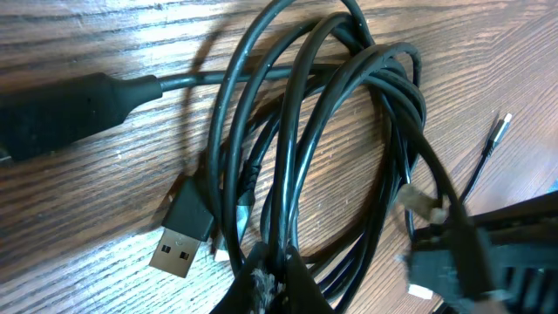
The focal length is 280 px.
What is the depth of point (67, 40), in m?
0.069
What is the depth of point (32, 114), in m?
0.065
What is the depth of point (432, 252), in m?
0.111
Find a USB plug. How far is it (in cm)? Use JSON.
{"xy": [188, 221], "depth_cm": 9.7}
